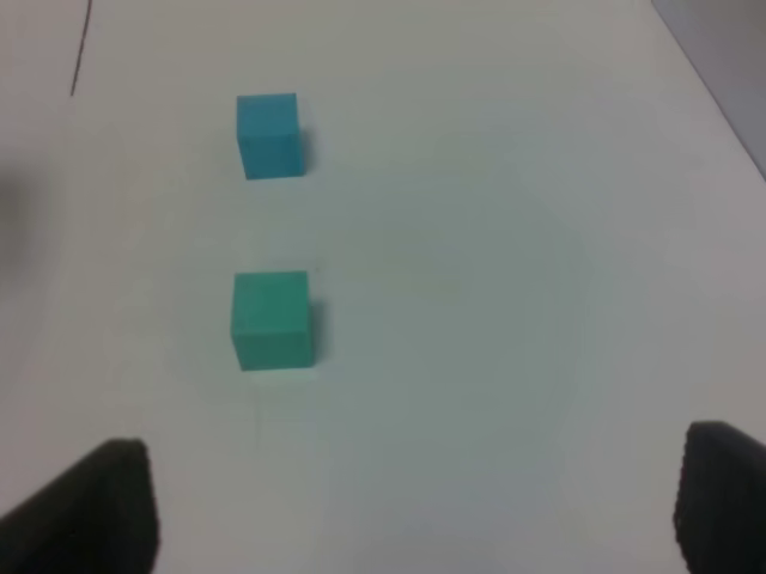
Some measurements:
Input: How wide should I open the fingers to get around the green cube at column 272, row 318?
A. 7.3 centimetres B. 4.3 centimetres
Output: B
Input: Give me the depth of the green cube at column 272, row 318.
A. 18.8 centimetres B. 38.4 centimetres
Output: B
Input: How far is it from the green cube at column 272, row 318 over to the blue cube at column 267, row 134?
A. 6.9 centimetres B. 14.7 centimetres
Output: B
